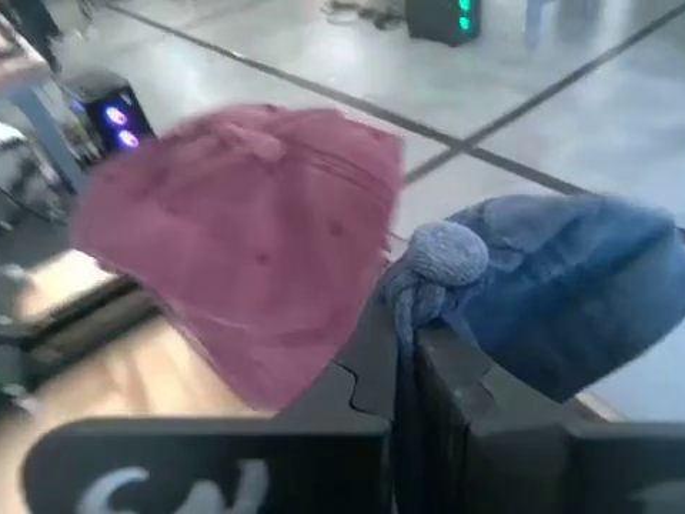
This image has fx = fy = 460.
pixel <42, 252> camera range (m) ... 1.8
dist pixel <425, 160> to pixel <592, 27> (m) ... 1.7
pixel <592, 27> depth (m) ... 2.9
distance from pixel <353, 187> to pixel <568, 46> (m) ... 3.0
